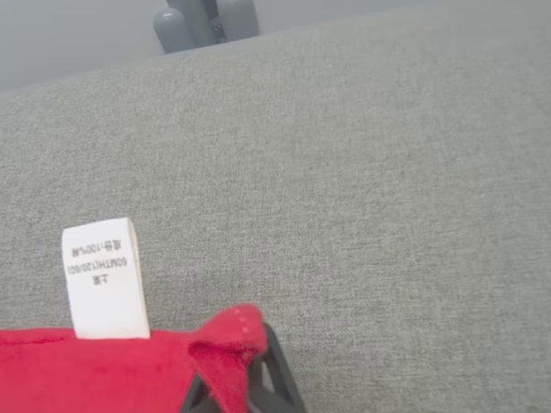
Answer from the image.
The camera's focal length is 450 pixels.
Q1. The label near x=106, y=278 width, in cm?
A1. 2.1 centimetres

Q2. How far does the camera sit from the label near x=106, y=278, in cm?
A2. 12.2 centimetres

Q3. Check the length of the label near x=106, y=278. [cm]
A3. 3.2 centimetres

